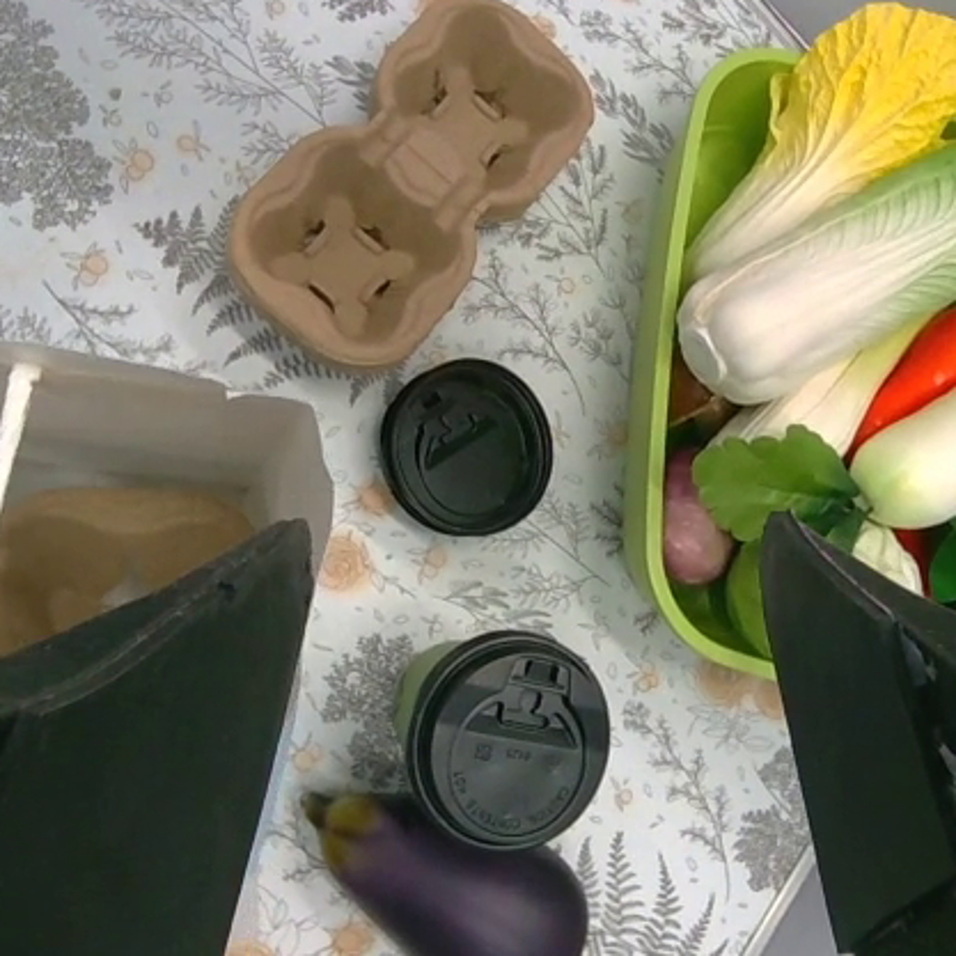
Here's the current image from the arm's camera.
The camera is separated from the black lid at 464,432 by 47.7cm.
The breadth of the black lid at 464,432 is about 9.4cm.
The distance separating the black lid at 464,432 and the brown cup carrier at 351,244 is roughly 11.5cm.
